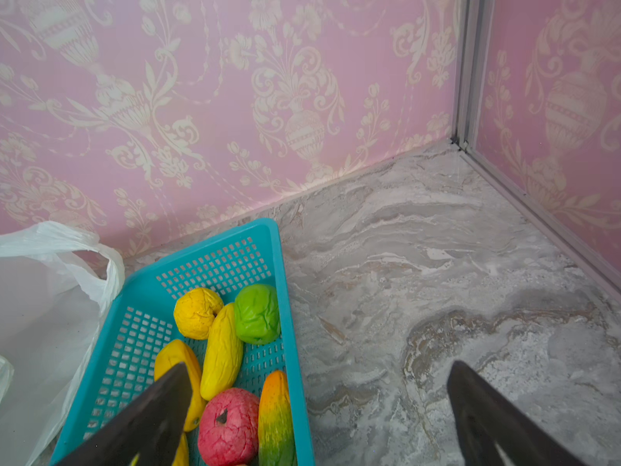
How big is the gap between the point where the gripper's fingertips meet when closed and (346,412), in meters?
0.253

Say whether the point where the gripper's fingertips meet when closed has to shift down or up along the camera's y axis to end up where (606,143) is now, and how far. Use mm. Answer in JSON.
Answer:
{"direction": "up", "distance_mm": 150}

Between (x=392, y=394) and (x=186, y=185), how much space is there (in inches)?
20.70

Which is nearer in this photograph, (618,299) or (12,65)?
(618,299)

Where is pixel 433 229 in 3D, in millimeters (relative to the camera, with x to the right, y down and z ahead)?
(198, -5, 416)

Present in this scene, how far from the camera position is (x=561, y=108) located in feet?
1.126

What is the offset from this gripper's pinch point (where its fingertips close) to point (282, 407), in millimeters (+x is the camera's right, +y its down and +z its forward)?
(-30, 124, 186)

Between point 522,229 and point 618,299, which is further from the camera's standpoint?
point 522,229

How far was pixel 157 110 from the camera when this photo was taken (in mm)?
466

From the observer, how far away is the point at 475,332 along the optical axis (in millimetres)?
309

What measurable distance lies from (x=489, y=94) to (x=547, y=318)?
0.379m

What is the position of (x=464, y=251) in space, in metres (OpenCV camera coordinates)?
(0.225, 0.025, 0.376)

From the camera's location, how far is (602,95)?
0.291 meters

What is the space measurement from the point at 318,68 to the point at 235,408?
487mm

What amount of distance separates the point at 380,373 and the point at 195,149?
0.486m

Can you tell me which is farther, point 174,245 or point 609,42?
point 174,245

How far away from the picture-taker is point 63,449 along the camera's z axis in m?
0.271

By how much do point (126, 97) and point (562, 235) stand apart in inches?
28.23

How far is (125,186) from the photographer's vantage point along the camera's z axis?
555 mm

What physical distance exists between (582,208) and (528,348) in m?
0.222

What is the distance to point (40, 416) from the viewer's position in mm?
438

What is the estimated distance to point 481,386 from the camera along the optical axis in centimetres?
7.8

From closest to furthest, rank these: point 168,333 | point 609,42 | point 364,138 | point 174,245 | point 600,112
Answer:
1. point 609,42
2. point 600,112
3. point 168,333
4. point 364,138
5. point 174,245

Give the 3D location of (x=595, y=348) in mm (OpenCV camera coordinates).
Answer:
(294, 112, 264)

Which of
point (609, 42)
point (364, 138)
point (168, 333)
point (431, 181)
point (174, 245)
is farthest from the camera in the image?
point (174, 245)

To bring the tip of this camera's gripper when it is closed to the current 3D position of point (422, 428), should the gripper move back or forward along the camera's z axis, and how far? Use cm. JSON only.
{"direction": "forward", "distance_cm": 17.5}

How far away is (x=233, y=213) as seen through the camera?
634mm
